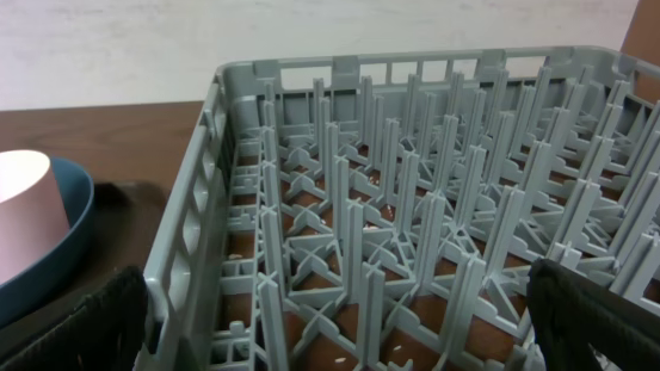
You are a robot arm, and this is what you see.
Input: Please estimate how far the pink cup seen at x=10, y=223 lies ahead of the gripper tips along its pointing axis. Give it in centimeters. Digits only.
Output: 13.8
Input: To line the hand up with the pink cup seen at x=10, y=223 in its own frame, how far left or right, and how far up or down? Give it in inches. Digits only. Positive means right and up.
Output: (-8.3, -3.0)
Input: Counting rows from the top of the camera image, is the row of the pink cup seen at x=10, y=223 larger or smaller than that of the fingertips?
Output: smaller
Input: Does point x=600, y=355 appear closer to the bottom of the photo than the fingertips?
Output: yes
